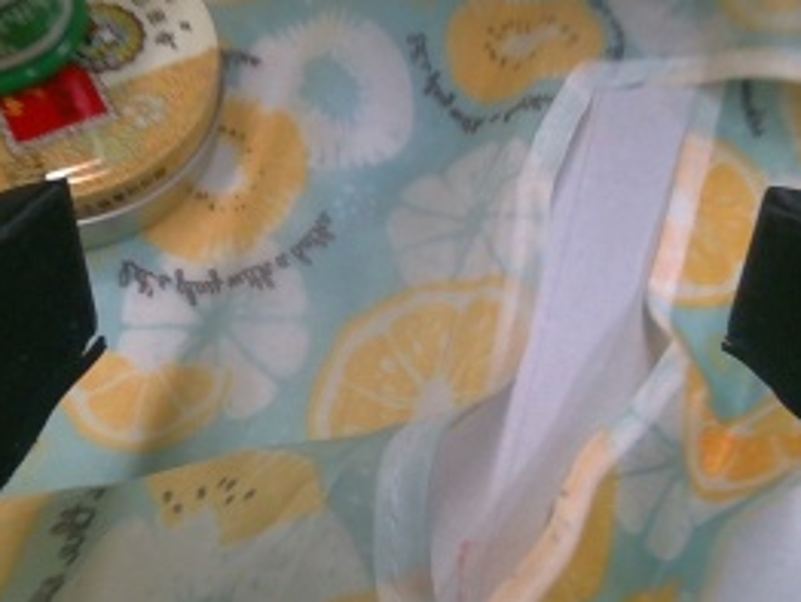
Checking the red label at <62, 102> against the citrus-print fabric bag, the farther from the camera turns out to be the citrus-print fabric bag.
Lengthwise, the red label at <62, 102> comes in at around two centimetres.
